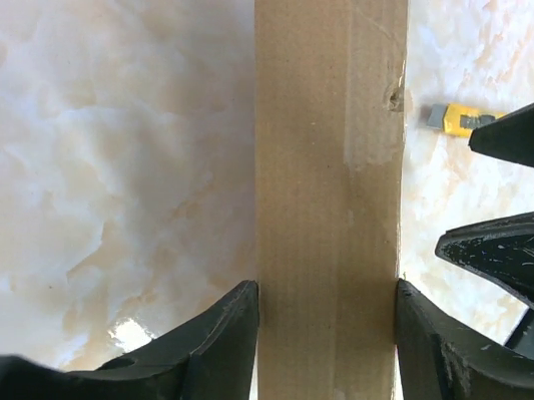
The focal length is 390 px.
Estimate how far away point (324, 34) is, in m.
0.129
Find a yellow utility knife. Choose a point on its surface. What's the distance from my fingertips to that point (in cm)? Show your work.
Where the fingertips would meet: at (326, 291), depth ~ 14.9 cm
Yellow utility knife: at (457, 119), depth ~ 30.0 cm
Ahead = object depth - fingertip depth = 30.0 - 14.9 = 15.1 cm
Right of the fingertips ~ 10.2 cm
Down from the fingertips ~ -11.2 cm
Distance = sqrt(ahead**2 + right**2 + down**2) = sqrt(15.1**2 + 10.2**2 + (-11.2)**2) = 21.4 cm
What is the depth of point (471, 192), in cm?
33.9
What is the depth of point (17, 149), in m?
0.149
